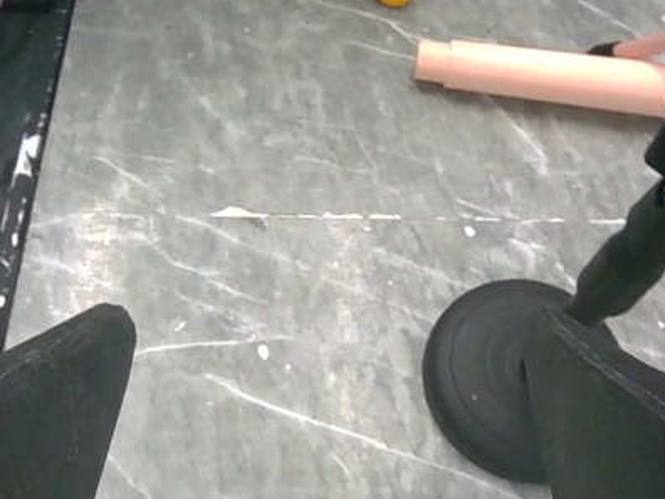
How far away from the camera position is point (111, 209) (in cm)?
42.3

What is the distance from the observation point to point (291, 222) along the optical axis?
1.405 feet

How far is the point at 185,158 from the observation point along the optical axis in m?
0.45

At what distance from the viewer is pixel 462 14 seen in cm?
52.4

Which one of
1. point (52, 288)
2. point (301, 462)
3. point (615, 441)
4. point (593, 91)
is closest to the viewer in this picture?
point (615, 441)

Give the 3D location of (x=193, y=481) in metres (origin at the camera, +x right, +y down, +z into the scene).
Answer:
(-0.067, 0.112, 0.355)

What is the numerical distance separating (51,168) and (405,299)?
22.2cm

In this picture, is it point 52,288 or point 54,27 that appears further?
point 54,27

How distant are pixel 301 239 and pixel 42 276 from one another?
143 mm

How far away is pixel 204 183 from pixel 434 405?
18.6 centimetres

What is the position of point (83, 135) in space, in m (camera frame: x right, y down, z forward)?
(-0.152, -0.070, 0.447)

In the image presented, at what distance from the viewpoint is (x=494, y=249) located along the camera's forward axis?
43.0 centimetres

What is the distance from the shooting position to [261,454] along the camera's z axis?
14.32 inches

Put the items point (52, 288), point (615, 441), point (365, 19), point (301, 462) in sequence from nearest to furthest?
point (615, 441) → point (301, 462) → point (52, 288) → point (365, 19)

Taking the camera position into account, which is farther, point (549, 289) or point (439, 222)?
point (439, 222)

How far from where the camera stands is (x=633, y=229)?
0.26 meters

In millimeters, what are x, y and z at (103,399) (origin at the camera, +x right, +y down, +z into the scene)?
(-43, 28, 139)

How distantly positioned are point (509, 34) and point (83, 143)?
11.89 inches

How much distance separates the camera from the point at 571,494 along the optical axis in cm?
11.9

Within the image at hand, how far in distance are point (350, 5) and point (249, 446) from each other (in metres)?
0.32

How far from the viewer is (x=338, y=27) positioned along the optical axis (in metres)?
0.51

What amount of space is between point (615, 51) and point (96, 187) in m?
0.34

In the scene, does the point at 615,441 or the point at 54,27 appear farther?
the point at 54,27
